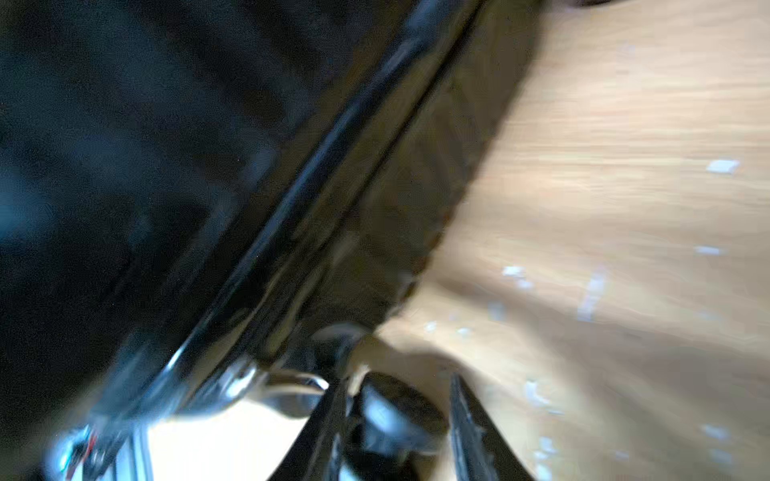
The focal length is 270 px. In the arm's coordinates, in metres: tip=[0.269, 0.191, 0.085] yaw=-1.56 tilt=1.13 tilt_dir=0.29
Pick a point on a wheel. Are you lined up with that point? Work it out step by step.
Wheel: pixel (387, 416)
Where the gripper would land, going straight down: (457, 407)
Offset right in the image ≈ -0.020 m
Offset up in the image ≈ -0.005 m
Image right, in the arm's axes = (cos(yaw), sin(yaw)) = (cos(-1.56), sin(-1.56)) = (0.011, -1.000)
Image up, in the arm's axes = (-sin(yaw), cos(yaw)) = (1.000, 0.011)
Move = offset right × image right + offset up × image up = -0.020 × (0.011, -1.000) + (-0.005) × (1.000, 0.011) = (-0.005, 0.020) m
New position = tip + move = (0.269, 0.191) + (-0.005, 0.020) = (0.264, 0.211) m
Length of the move = √((-0.005)² + 0.020²) = 0.021 m
Lined up (within 0.02 m)? 0.021 ≥ 0.02, so no
